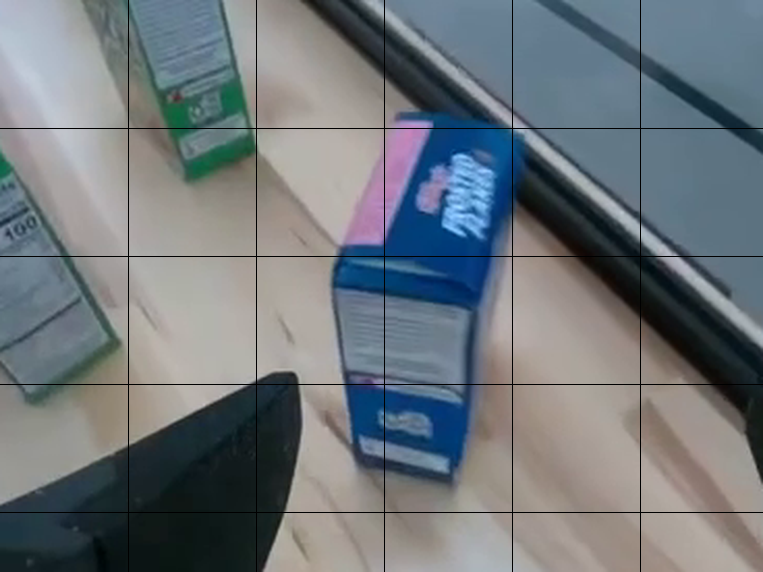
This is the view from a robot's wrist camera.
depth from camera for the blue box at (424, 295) Around 0.177 m.
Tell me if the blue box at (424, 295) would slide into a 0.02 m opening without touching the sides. no
